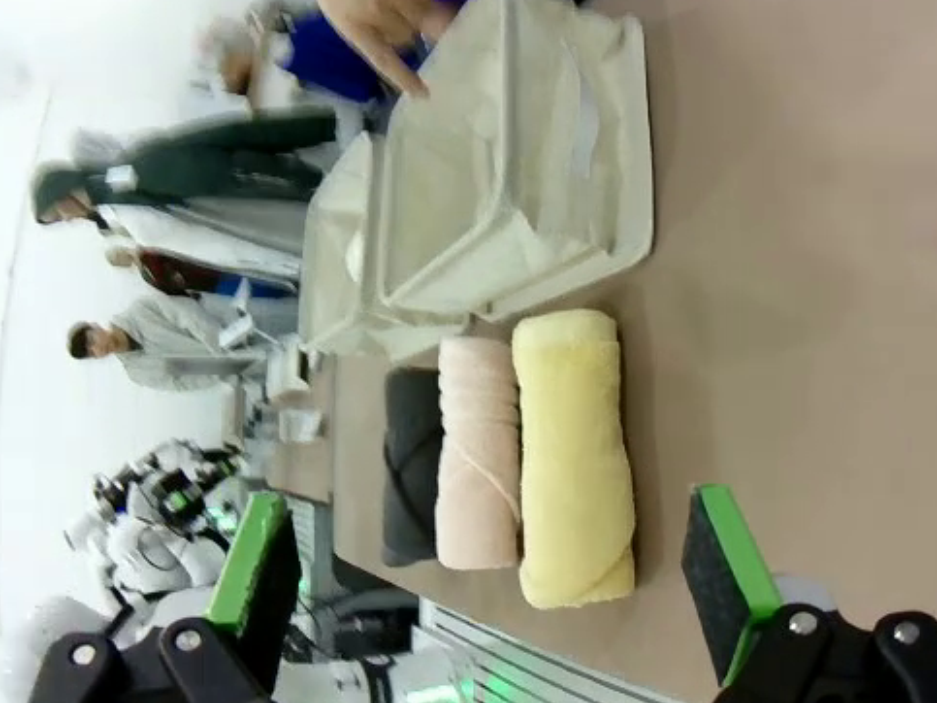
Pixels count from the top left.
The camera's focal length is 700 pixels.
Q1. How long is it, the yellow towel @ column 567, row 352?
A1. 20.9 centimeters.

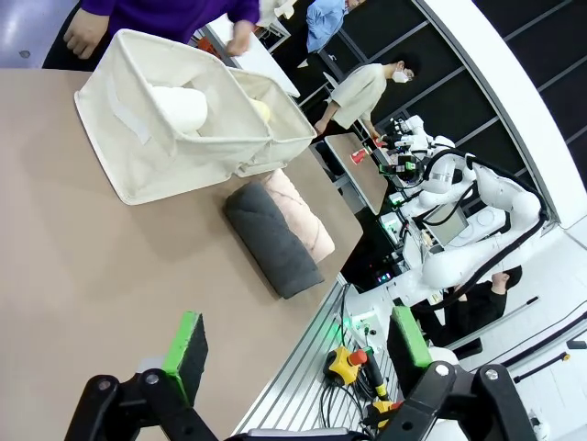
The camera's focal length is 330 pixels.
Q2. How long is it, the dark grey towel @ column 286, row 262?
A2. 20.2 centimeters.

